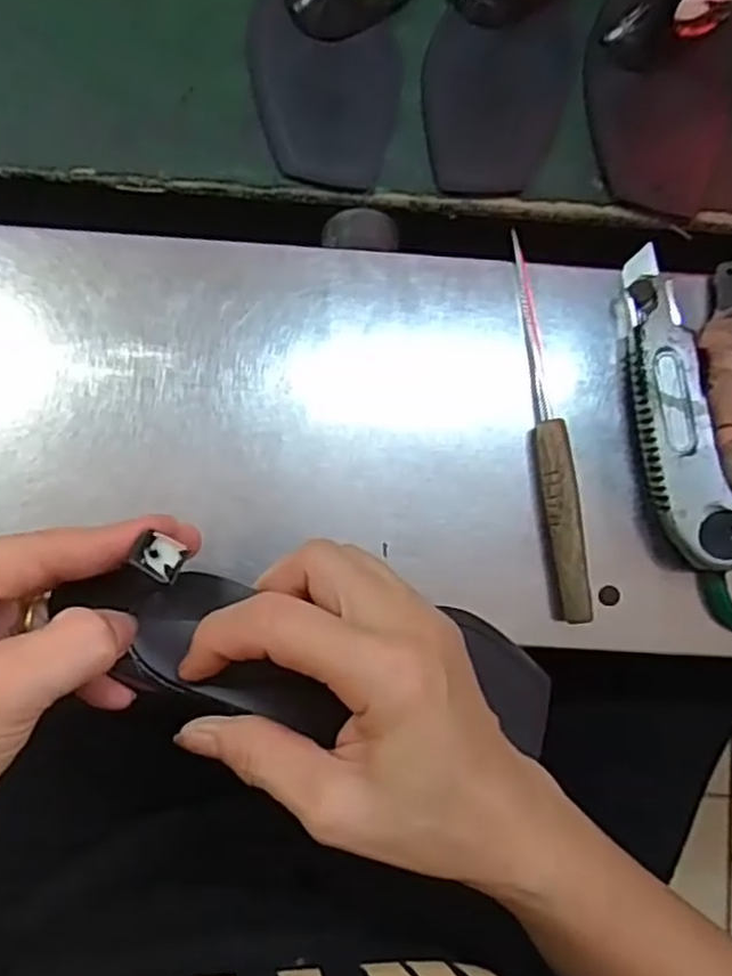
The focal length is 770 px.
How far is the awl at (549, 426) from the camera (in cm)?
38.3
